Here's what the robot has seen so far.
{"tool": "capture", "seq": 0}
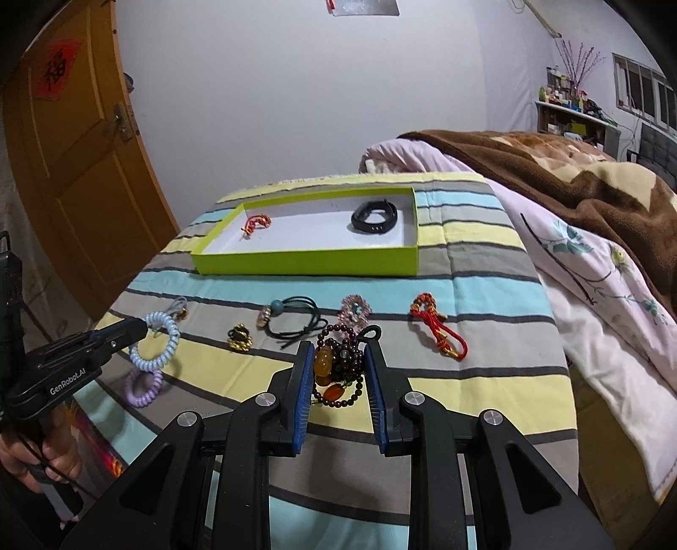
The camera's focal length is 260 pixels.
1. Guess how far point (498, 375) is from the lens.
15.0 cm
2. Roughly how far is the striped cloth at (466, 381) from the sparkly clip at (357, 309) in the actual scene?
10.7 cm
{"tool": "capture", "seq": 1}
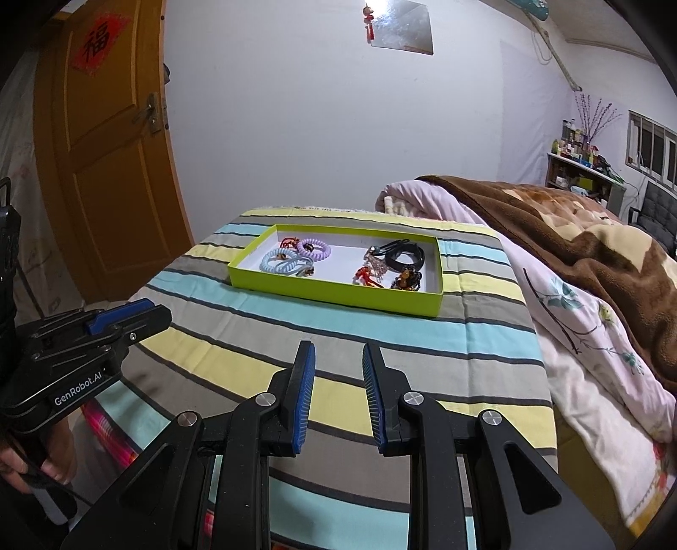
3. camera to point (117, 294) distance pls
115.5 cm
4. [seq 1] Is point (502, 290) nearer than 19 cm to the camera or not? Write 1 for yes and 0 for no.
0
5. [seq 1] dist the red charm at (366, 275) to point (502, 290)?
19.1 cm
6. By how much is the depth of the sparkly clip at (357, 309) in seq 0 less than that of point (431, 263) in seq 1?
15.2 cm
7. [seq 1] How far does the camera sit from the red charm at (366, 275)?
33.2 cm
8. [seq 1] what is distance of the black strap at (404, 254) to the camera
40.0 cm
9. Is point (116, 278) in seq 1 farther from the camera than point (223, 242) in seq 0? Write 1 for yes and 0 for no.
1
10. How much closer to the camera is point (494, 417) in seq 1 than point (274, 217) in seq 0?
34.3 cm
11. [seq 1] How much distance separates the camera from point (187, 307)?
31.7 cm
